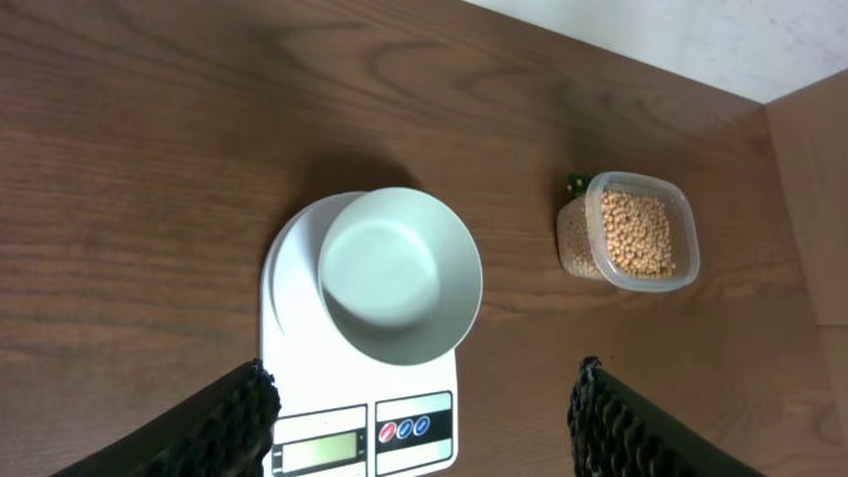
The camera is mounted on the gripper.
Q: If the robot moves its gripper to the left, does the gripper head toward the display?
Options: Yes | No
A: Yes
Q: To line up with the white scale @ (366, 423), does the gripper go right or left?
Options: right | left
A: left
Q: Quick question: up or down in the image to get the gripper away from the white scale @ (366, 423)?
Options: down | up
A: up
